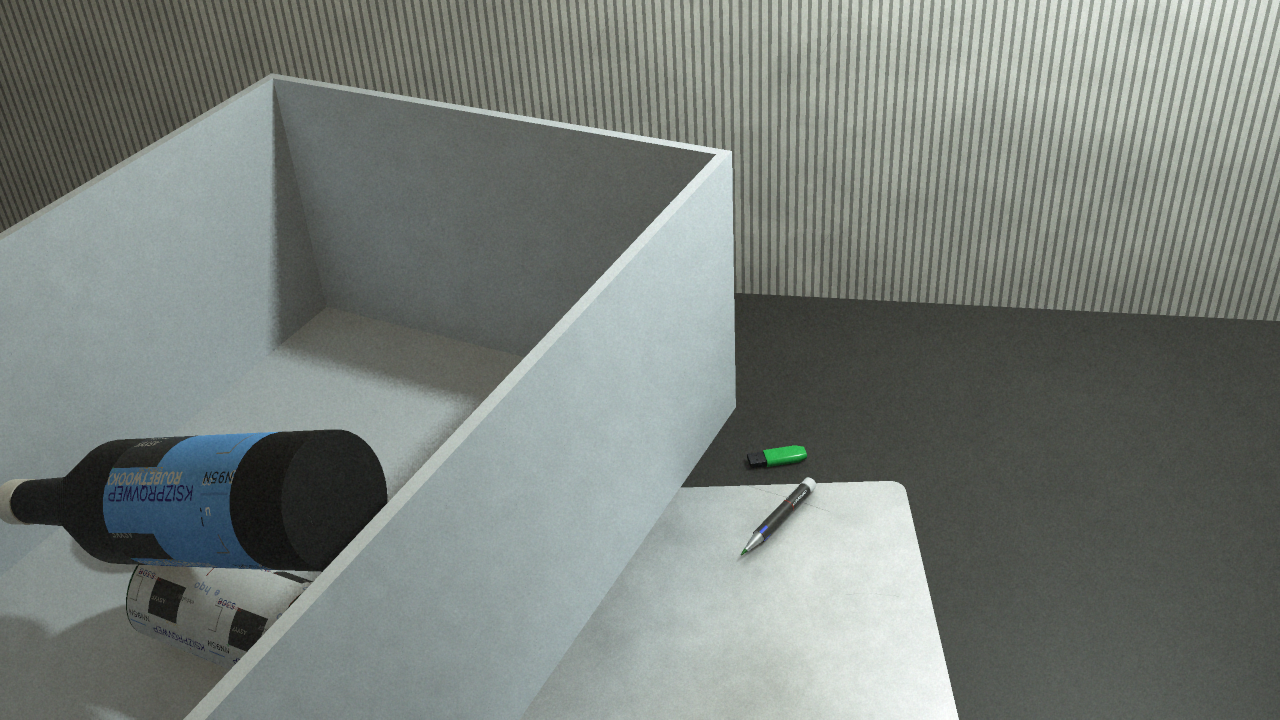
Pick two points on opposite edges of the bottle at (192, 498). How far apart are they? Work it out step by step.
Physical size ≈ 7.3 cm
Opposite edges: (190, 436), (196, 566)
Size in pixels = sqrt((196 - 190)^2 + (566 - 436)^2) = 130 px
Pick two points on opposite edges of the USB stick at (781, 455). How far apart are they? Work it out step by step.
Physical size ≈ 4.2 cm
Opposite edges: (748, 461), (805, 452)
Size in pixels = sqrt((805 - 748)^2 + (461 - 452)^2) = 58 px
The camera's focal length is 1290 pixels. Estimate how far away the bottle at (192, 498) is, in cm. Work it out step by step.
Depth = focal length * physical size / size in pixels = 1290 * 7.3 / 130 = 72.4 cm
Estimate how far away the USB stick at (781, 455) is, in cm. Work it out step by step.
Depth = focal length * physical size / size in pixels = 1290 * 4.2 / 58 = 93.4 cm
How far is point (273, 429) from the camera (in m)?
1.011
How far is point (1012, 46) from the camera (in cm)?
105.4
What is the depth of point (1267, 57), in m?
1.022
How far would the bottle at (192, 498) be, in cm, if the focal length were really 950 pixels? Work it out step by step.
Depth = focal length * physical size / size in pixels = 950 * 7.3 / 130 = 53.3 cm
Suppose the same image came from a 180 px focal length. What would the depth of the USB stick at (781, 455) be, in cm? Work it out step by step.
Depth = focal length * physical size / size in pixels = 180 * 4.2 / 58 = 13.0 cm
